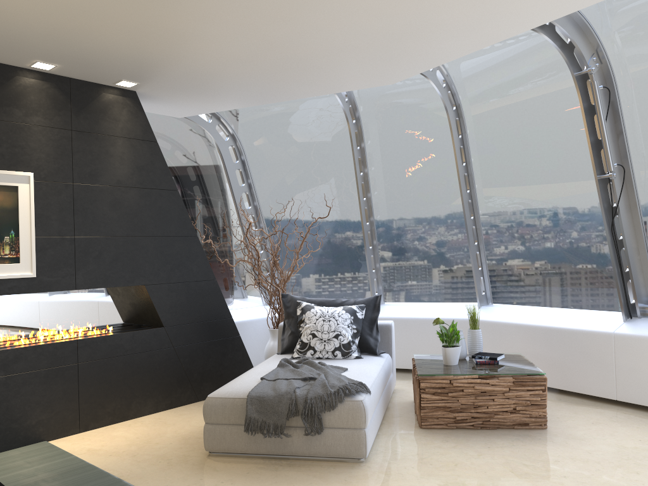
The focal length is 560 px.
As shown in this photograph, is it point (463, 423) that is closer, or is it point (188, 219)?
point (463, 423)

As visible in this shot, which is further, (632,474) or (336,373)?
(336,373)

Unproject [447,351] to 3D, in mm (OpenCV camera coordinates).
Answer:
(1018, 898, 4642)

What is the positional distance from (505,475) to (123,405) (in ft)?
10.4

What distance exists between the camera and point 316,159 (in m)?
6.74

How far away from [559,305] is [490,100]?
86.4 inches

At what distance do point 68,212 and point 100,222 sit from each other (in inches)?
10.8

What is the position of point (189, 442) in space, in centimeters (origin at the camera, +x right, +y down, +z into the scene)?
(-102, 150, 424)

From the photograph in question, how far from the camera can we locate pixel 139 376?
495 cm

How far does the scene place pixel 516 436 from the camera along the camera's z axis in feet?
13.5

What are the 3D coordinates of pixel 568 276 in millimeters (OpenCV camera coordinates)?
(2422, 329, 5556)

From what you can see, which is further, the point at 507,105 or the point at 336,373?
the point at 507,105

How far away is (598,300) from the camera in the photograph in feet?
17.7

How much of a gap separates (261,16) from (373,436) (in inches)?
114

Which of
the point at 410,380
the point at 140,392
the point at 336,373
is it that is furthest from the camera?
the point at 410,380

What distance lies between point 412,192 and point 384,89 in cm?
120

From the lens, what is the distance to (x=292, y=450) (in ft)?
12.4

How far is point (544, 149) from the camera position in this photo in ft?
17.5

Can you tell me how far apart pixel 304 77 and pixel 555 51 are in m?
2.17

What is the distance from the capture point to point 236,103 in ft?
18.2

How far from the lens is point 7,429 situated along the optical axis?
13.6 feet

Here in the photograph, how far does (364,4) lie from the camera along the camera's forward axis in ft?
11.2

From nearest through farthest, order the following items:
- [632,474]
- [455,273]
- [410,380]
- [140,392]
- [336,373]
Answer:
[632,474]
[336,373]
[140,392]
[410,380]
[455,273]
